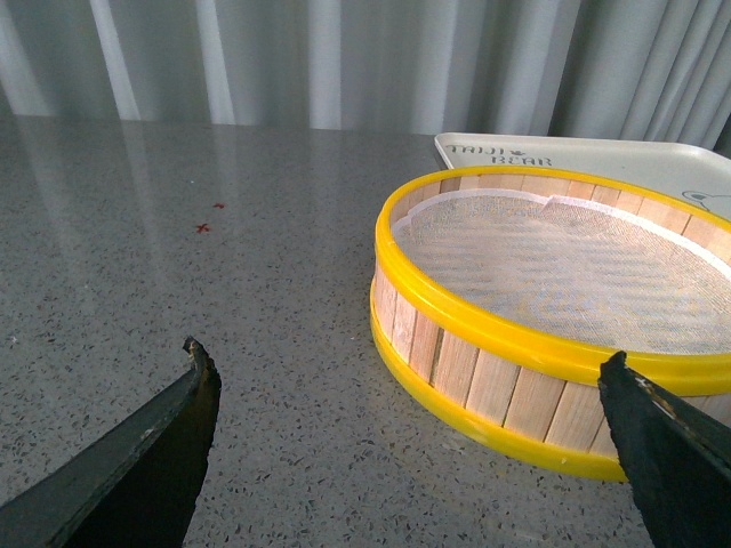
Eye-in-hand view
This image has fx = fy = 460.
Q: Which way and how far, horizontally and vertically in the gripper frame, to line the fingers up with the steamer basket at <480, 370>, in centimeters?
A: The sideways and vertical offset from the gripper's axis to the steamer basket at <480, 370> is 4.0 centimeters to the right and 6.5 centimeters down.
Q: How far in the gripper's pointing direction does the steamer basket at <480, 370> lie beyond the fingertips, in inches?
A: About 2.8 inches.
